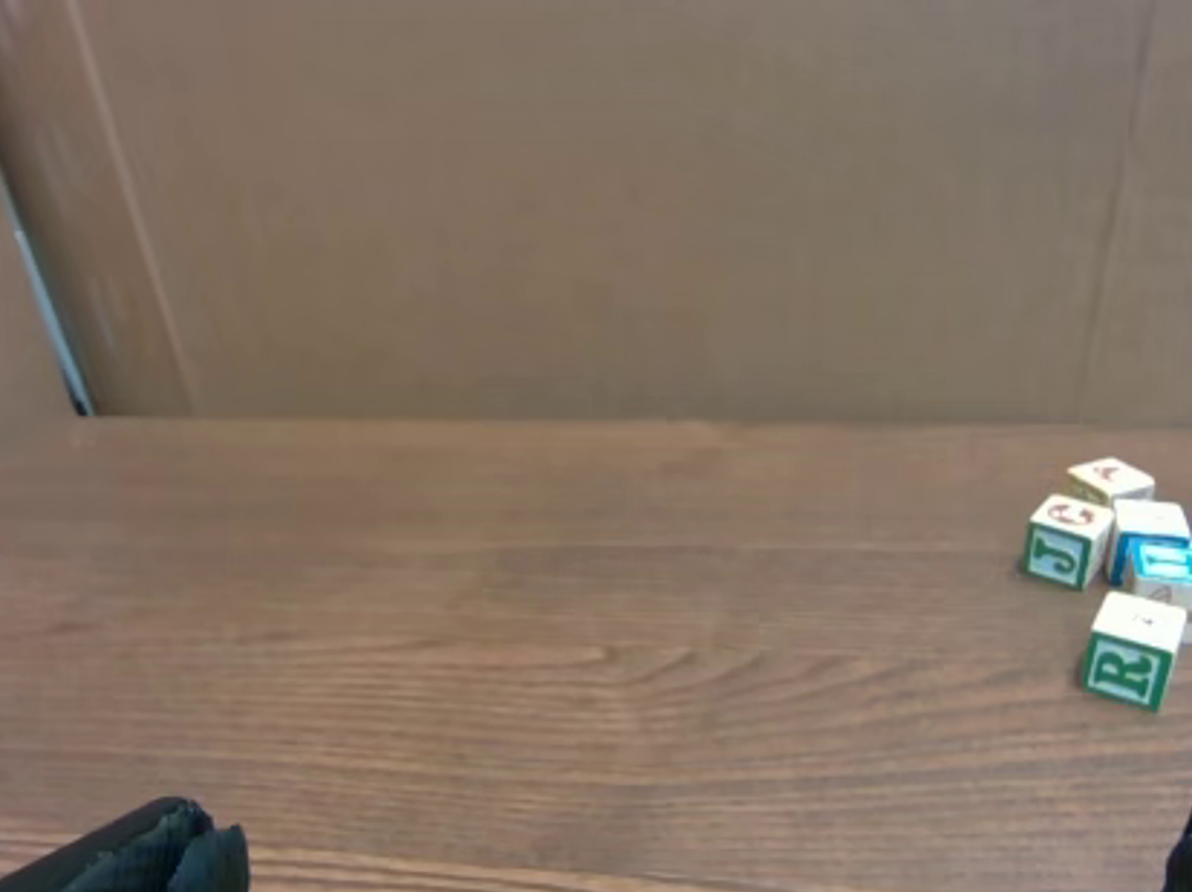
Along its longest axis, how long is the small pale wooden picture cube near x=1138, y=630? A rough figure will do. Roughly 4 cm.
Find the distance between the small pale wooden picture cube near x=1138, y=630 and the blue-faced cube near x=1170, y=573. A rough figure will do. Somewhere around 5 cm.
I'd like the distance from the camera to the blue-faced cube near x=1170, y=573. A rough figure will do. 38 cm.
